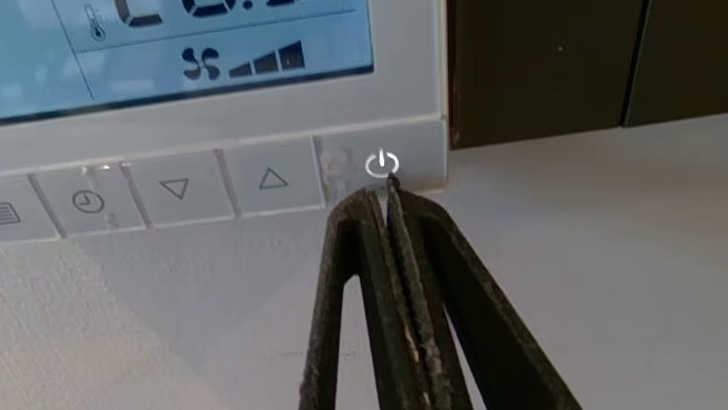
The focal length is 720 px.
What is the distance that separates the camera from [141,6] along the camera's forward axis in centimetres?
9.9

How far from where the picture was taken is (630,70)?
12.3 cm

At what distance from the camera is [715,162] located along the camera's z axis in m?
0.142

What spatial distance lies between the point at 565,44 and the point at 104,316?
0.364ft

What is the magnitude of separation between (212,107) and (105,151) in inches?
0.76

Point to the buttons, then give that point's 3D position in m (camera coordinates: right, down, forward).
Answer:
[178,191], at (-0.031, -0.002, 0.119)

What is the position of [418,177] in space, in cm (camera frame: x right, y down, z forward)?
(0.9, -0.4, 12.0)

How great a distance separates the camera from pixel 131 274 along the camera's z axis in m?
0.152

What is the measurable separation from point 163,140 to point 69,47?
0.020m

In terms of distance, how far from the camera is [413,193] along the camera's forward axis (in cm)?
12.1

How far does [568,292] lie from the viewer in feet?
0.526

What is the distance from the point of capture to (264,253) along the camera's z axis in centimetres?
15.0

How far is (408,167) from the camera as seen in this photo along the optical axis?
11.8cm

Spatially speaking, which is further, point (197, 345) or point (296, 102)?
point (197, 345)

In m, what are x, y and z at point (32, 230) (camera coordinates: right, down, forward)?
(-0.059, 0.005, 0.123)

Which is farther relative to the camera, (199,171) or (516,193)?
(516,193)

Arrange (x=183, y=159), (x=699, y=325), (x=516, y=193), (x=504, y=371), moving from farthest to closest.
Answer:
(x=699, y=325), (x=516, y=193), (x=183, y=159), (x=504, y=371)
